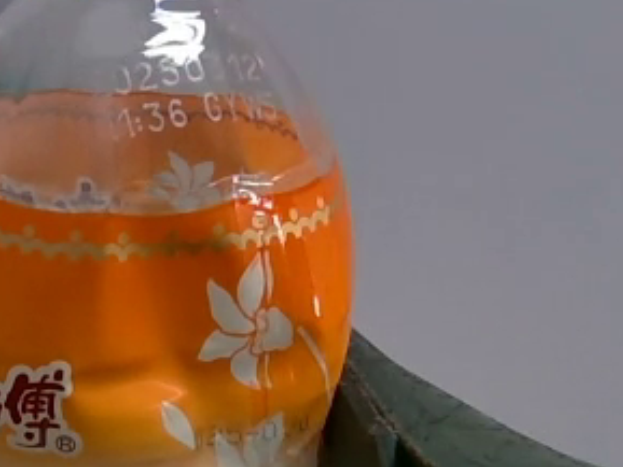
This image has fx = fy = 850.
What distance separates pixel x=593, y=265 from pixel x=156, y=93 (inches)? 20.5 in
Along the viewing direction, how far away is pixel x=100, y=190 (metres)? 0.088 m
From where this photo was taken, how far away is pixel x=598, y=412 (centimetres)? 60.8 cm
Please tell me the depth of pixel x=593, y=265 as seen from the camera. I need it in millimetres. 576 mm
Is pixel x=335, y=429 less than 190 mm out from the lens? yes
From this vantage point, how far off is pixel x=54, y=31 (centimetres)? 9.6 cm
